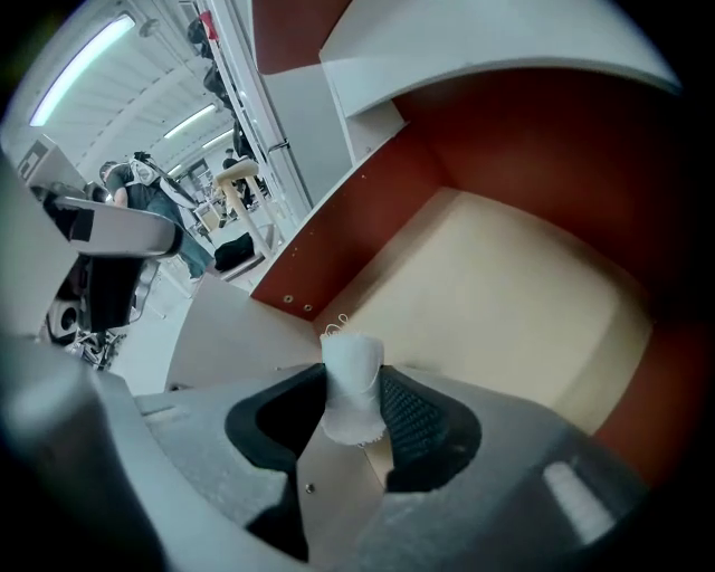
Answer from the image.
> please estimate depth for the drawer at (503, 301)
11.4 cm from the camera.
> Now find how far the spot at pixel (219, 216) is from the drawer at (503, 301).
Looks like 524.1 cm.
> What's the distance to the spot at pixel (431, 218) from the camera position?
It's roughly 19.2 cm from the lens.
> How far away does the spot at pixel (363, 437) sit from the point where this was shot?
9.6 cm.
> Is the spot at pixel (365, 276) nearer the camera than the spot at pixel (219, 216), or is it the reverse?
the spot at pixel (365, 276)
